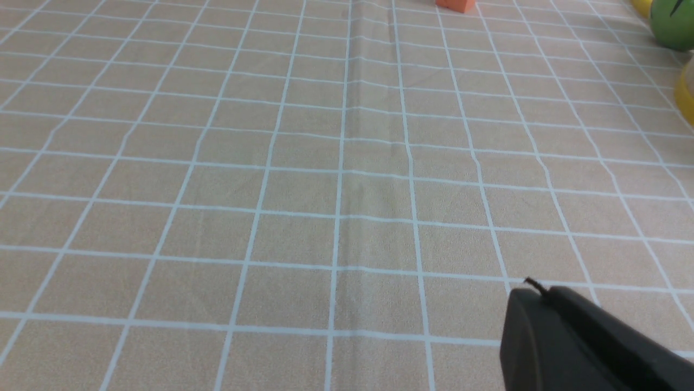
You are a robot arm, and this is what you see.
What distance separates the spot at pixel (470,27) from the camera? In millimeters, please.
547

Distance from camera: which is greater, the spot at pixel (417,266) or the spot at pixel (524,69)?
spot at pixel (524,69)

How far off is the spot at pixel (536,236) from whoever took this picture? In millimeters, please.
313

Need the farther of the spot at pixel (241,228) and the spot at pixel (206,127) from the camera.
spot at pixel (206,127)

I'd like to know the distance between the spot at pixel (241,228) and the spot at pixel (417,266). In millimeters, please.
107

Could you tell me how far apart the spot at pixel (668,264) and the spot at pixel (524,69) really are? In millimeters, please.
248

Depth reading at the spot at pixel (668,264)? In millimeters, please.
307

